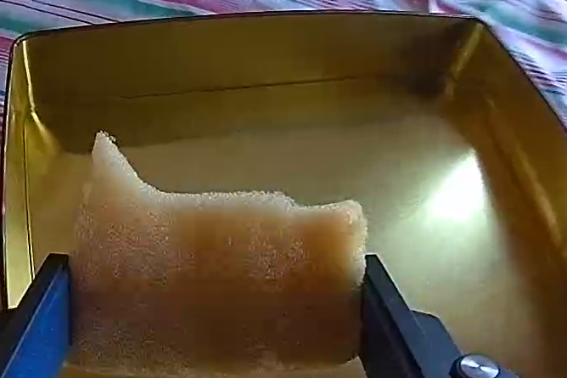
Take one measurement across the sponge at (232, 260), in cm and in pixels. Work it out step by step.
Actual span ≈ 6.4 cm
Edges: (75, 250), (362, 269)
Span in pixels = √((362 − 75)² + (269 − 250)²) = 288 px
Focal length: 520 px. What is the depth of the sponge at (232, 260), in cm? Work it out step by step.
Distance = focal length × actual span ÷ span in pixels = 520 × 6.4 ÷ 288 = 11.6 cm
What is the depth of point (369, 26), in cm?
28.2
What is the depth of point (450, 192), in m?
0.270
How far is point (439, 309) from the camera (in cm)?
22.5
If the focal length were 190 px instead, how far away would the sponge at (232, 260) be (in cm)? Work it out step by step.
Distance = focal length × actual span ÷ span in pixels = 190 × 6.4 ÷ 288 = 4.2 cm
